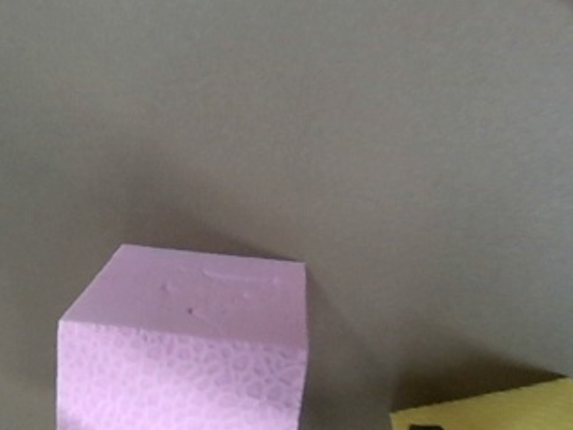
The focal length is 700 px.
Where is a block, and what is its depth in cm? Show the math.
Pixel: (180, 373)
Endpoints: (58, 383), (299, 414)
Apparent span = sqrt((299 - 58)^2 + (414 - 383)^2) = 243 px
True span: about 5.8 cm
Distance from the camera = focal length * true span / apparent span = 700 * 5.8 / 243 = 16.7 cm
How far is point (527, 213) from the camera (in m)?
0.216
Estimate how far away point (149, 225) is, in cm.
22.4
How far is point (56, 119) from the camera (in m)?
0.218
